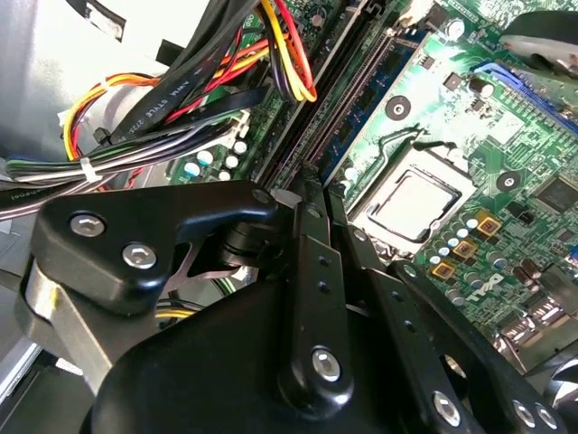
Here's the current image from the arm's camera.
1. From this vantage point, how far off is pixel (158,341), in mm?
62 millimeters.
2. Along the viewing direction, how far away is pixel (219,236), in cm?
10.9 centimeters.
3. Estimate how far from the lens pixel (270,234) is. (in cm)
11.3 centimeters.
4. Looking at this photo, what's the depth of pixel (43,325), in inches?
3.0 inches.
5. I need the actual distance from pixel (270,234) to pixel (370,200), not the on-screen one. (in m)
0.091 meters.
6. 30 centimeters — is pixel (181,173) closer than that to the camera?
Yes.
